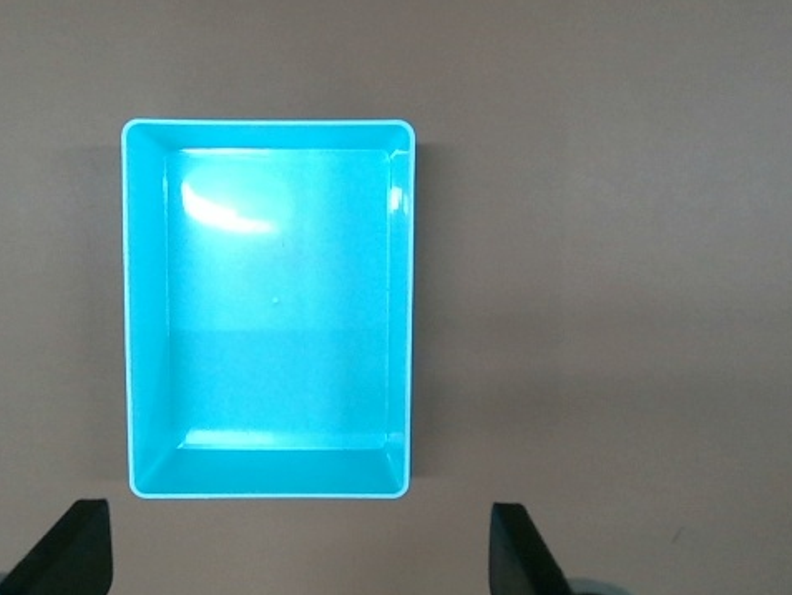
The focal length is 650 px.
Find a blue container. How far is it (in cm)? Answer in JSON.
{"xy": [268, 306], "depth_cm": 64.1}
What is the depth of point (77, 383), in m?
0.644
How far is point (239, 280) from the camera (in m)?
0.638
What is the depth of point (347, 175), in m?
0.632
